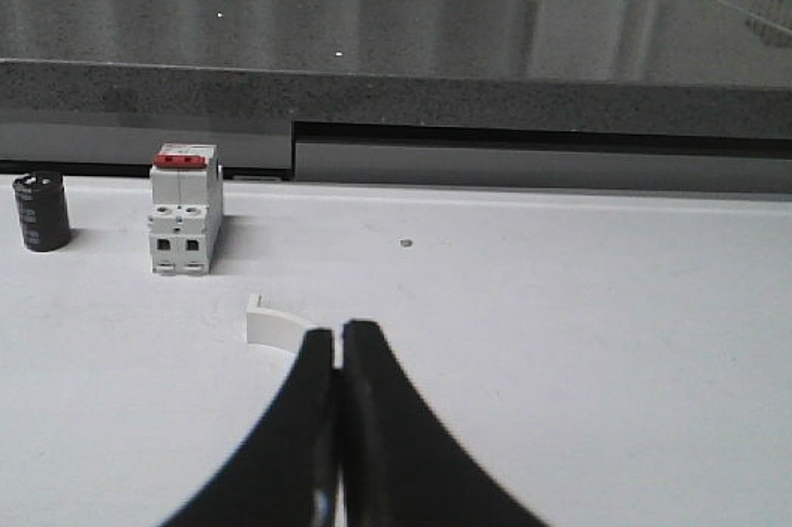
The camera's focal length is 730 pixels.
What's the biggest dimension of the black cylinder at (39, 190)?
=> 5.2 cm.
distance camera the black cylinder at (39, 190)
=> 47.1 cm.
